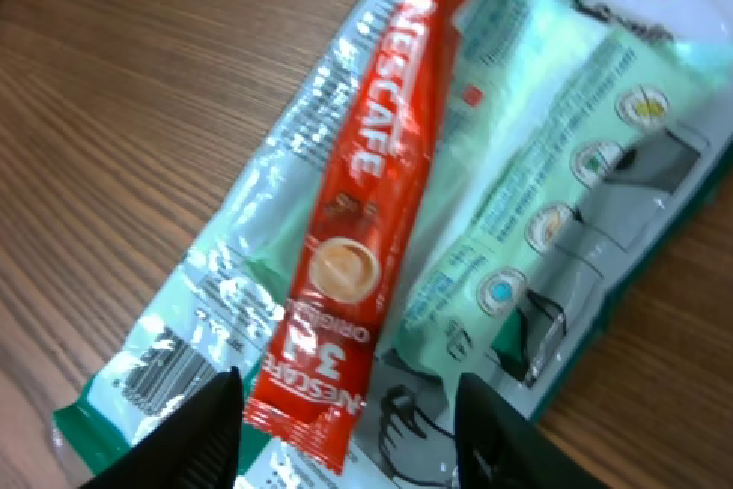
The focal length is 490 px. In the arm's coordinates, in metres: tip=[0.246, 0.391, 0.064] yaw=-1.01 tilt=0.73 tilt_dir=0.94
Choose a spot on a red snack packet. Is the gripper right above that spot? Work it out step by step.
Red snack packet: at (307, 403)
Spot straight below the gripper: (409, 375)
Error right in the image ≈ -0.020 m
Error up in the image ≈ -0.005 m
Image right, in the arm's axes = (cos(yaw), sin(yaw)) = (cos(-1.01), sin(-1.01)) = (0.532, -0.847)
Image up, in the arm's axes = (-sin(yaw), cos(yaw)) = (0.847, 0.532)
Move = error right · image right + error up · image up = -0.020 · (0.532, -0.847) + (-0.005) · (0.847, 0.532) = (-0.015, 0.014) m
Target = tip + move = (0.246, 0.391) + (-0.015, 0.014) = (0.231, 0.405) m
Length of the move = √((-0.015)² + 0.014²) = 0.021 m
Lined up (within 0.02 m)? 0.021 ≥ 0.02, so no
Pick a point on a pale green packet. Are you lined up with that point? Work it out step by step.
Pale green packet: at (634, 89)
Spot straight below the gripper: (409, 375)
Error right in the image ≈ 0.064 m
Error up in the image ≈ 0.071 m
Image right, in the arm's axes = (cos(yaw), sin(yaw)) = (cos(-1.01), sin(-1.01)) = (0.532, -0.847)
Image up, in the arm's axes = (-sin(yaw), cos(yaw)) = (0.847, 0.532)
Move = error right · image right + error up · image up = 0.064 · (0.532, -0.847) + 0.071 · (0.847, 0.532) = (0.094, -0.016) m
Target = tip + move = (0.246, 0.391) + (0.094, -0.016) = (0.340, 0.375) m
Length of the move = √(0.094² + (-0.016)²) = 0.095 m
Lined up (within 0.02 m)? 0.095 ≥ 0.02, so no
